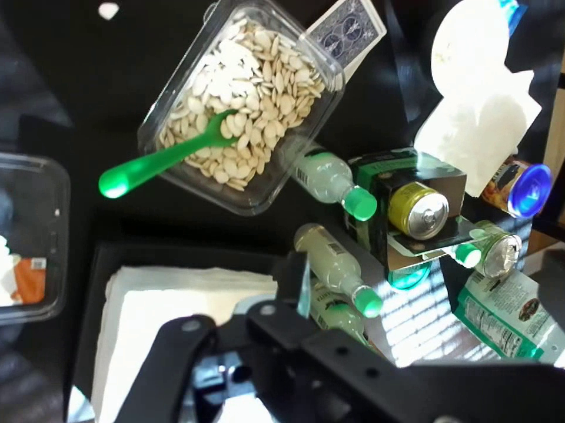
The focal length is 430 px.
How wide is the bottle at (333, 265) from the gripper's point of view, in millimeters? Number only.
46
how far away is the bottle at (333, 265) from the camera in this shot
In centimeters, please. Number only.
49.3
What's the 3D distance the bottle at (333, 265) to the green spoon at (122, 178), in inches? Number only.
9.4
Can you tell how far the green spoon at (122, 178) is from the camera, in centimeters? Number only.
34.7
